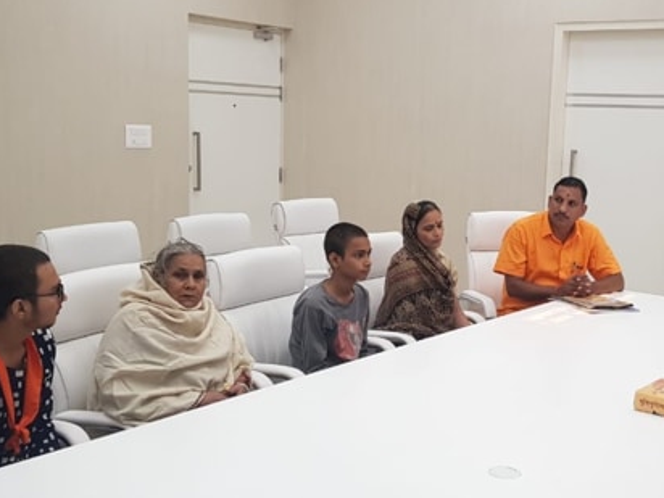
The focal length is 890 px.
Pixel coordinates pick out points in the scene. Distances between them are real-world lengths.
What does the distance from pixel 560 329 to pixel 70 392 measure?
174 centimetres

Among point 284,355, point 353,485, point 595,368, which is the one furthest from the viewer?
point 284,355

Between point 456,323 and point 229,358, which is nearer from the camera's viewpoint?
point 229,358

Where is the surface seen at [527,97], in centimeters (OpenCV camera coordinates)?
(133, -103, 601)

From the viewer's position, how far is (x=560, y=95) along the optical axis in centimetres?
594

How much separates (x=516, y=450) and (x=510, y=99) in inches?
173

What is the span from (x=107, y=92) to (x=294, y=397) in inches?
152

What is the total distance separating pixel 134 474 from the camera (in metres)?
1.85

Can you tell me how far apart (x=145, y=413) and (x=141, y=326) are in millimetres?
268

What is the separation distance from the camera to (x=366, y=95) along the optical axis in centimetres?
681

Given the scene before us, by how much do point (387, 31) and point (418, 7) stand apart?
0.30 metres

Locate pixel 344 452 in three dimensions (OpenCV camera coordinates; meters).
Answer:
(0.03, 0.46, 2.00)

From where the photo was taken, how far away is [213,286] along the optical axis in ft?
10.9

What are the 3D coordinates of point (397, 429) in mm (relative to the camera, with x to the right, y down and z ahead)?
(158, 438, 2152)

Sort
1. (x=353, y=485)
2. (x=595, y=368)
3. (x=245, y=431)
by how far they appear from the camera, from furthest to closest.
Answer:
1. (x=595, y=368)
2. (x=245, y=431)
3. (x=353, y=485)

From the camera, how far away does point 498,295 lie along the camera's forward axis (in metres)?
4.55

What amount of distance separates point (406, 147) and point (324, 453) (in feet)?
15.9

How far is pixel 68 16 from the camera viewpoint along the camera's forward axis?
5492 millimetres

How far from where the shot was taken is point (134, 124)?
593 centimetres

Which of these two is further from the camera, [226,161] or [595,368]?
[226,161]

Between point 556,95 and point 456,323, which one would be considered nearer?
point 456,323

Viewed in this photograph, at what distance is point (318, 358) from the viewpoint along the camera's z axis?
321cm

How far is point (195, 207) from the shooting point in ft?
21.4
